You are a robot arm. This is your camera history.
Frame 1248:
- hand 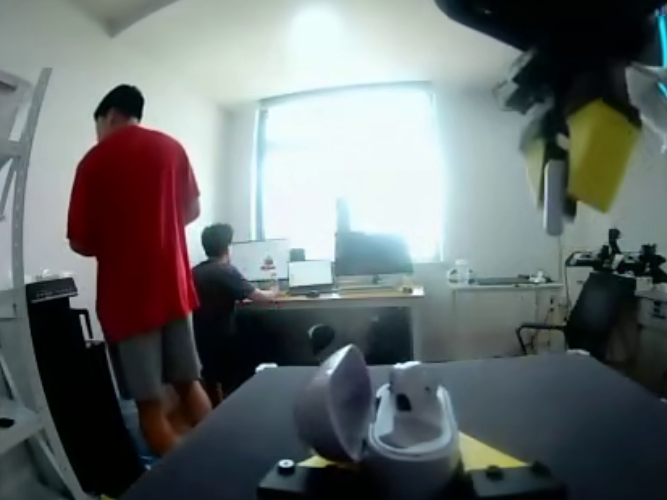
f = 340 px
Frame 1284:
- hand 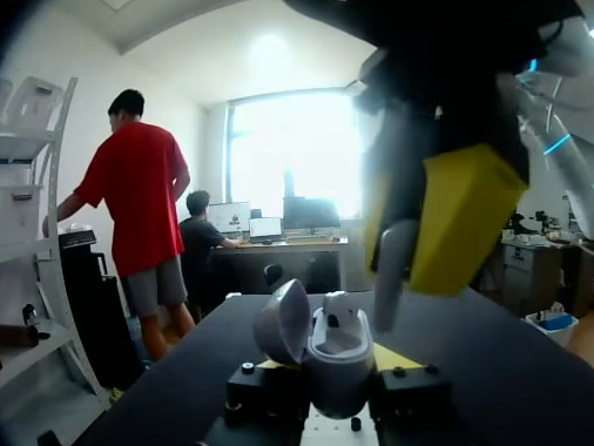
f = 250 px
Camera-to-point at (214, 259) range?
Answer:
2.10 meters.
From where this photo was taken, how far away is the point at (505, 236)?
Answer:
1.42 meters.
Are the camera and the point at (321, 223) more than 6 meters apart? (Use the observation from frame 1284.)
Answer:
No.
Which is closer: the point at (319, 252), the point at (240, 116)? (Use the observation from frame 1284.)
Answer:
The point at (319, 252).
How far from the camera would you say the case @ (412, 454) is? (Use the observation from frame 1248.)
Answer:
0.07 meters.
